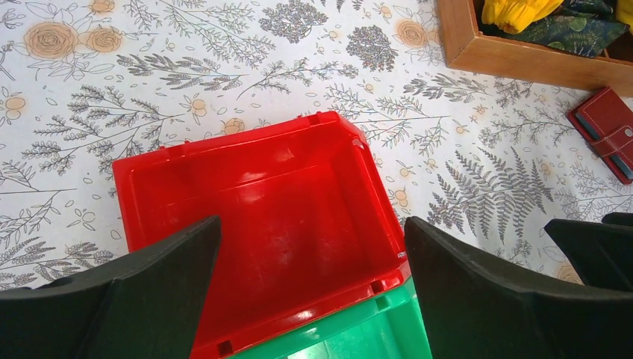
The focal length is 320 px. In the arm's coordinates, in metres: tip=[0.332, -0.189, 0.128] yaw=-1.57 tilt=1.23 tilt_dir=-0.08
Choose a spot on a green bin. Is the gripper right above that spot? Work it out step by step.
Green bin: pixel (375, 330)
Spot straight below the gripper: (282, 256)
Gap right in the picture ~ 0.078 m
Gap up in the picture ~ -0.057 m
Picture right, in the arm's axes = (cos(yaw), sin(yaw)) = (cos(-1.57), sin(-1.57)) = (0.001, -1.000)
Picture up, in the arm's axes = (-sin(yaw), cos(yaw)) = (1.000, 0.001)
Move = gap right * picture right + gap up * picture up = 0.078 * (0.001, -1.000) + (-0.057) * (1.000, 0.001) = (-0.057, -0.078) m
Goal = tip + move = (0.332, -0.189) + (-0.057, -0.078) = (0.275, -0.267) m
Length of the move = sqrt((-0.057)**2 + (-0.078)**2) = 0.097 m
Lined up (within 0.02 m)? 0.097 >= 0.02, so no
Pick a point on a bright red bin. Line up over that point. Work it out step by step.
Bright red bin: pixel (284, 177)
Spot straight below the gripper: (282, 256)
Gap right in the picture ~ -0.001 m
Gap up in the picture ~ 0.067 m
Picture right, in the arm's axes = (cos(yaw), sin(yaw)) = (cos(-1.57), sin(-1.57)) = (0.001, -1.000)
Picture up, in the arm's axes = (-sin(yaw), cos(yaw)) = (1.000, 0.001)
Move = gap right * picture right + gap up * picture up = -0.001 * (0.001, -1.000) + 0.067 * (1.000, 0.001) = (0.067, 0.001) m
Goal = tip + move = (0.332, -0.189) + (0.067, 0.001) = (0.399, -0.188) m
Length of the move = sqrt(0.067**2 + 0.001**2) = 0.067 m
Lined up before the move (within 0.02 m)? 0.067 >= 0.02, so no
